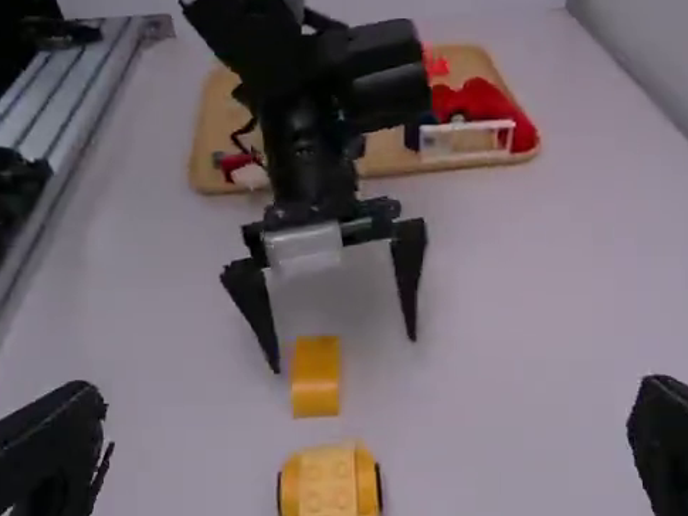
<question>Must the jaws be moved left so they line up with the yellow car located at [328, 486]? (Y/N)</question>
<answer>Y</answer>
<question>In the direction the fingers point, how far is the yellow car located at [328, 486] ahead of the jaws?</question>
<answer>141 mm</answer>
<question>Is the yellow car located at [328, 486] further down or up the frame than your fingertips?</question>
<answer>down</answer>
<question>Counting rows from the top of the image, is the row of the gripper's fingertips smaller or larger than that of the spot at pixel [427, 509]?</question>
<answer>smaller</answer>
